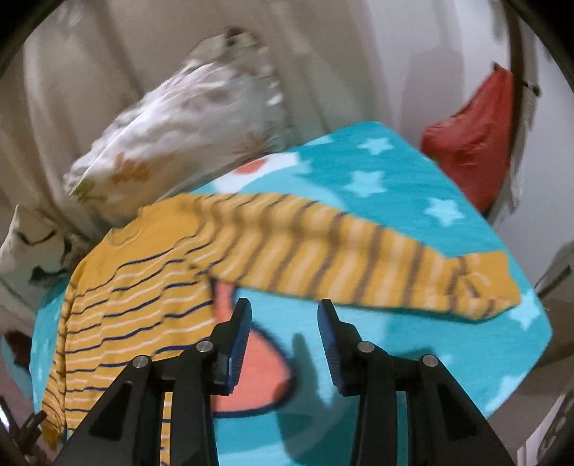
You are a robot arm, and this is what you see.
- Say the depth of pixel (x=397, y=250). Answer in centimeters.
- 19.5 cm
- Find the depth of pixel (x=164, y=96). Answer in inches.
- 10.1 in
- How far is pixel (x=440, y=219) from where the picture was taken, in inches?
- 8.6 in
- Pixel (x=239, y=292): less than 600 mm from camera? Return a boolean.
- True
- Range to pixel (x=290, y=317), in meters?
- 0.208 m
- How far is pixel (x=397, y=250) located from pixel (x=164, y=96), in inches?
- 15.6 in
